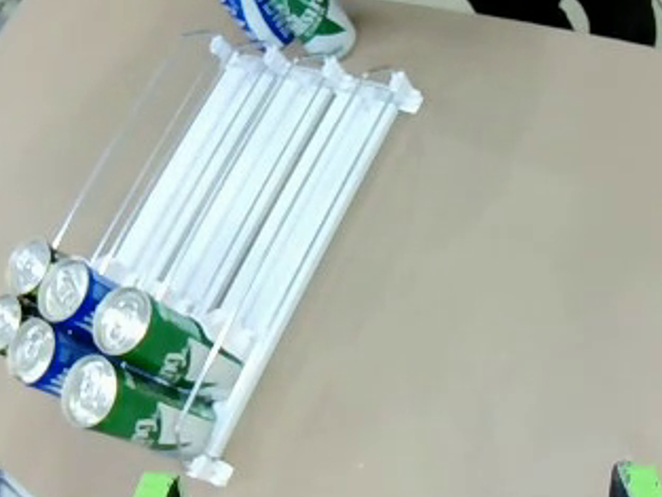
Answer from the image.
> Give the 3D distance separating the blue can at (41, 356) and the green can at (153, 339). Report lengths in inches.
approximately 3.9 inches
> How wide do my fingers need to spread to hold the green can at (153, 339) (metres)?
approximately 0.048 metres
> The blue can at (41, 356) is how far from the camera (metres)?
approximately 0.528 metres
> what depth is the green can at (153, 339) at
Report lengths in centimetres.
approximately 51.5 centimetres
